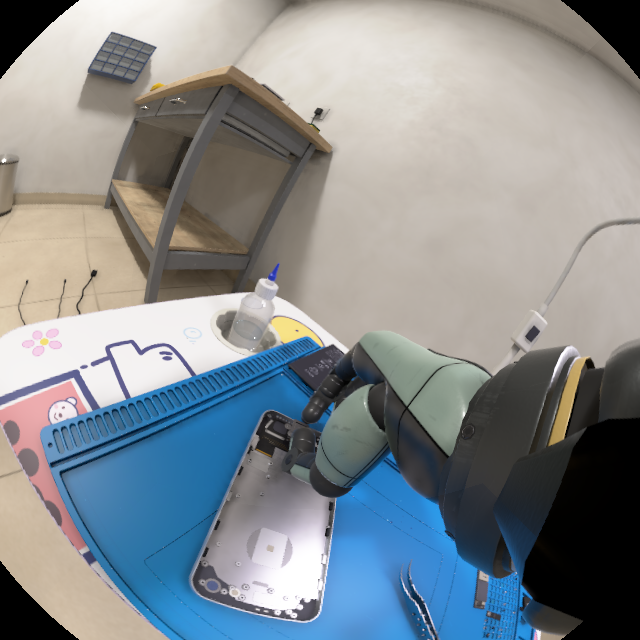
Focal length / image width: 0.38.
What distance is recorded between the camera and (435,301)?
2.807ft

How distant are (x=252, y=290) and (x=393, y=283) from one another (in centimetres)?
75.0

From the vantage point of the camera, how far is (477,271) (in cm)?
75.8

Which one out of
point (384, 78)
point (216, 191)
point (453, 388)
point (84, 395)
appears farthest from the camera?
point (216, 191)

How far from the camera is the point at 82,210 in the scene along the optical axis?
3.314 feet

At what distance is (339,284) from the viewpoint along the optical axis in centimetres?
104.1

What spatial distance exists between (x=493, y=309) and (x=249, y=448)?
3.066ft

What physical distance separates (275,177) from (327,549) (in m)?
1.38

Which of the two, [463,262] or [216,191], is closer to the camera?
[463,262]

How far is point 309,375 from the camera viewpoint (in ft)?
0.75

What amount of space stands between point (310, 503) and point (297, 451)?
45mm

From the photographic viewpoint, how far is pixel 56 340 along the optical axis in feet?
0.34

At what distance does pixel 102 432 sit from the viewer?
0.09m

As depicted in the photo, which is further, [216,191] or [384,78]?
[216,191]

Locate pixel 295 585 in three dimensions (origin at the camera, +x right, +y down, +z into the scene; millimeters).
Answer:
(-13, 143, 72)

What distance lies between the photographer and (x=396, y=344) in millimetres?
103

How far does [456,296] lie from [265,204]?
1.03 metres

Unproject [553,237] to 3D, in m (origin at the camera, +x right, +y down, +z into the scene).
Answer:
(0.890, -0.314, 0.572)

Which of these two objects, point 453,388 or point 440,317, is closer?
point 453,388

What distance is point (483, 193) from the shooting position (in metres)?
0.69

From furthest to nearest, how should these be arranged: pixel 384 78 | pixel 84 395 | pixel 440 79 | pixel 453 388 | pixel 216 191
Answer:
pixel 216 191 > pixel 384 78 > pixel 440 79 > pixel 84 395 > pixel 453 388

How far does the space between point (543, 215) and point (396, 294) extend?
717 mm

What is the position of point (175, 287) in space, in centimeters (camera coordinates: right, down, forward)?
(-68.4, -15.4, 99.6)
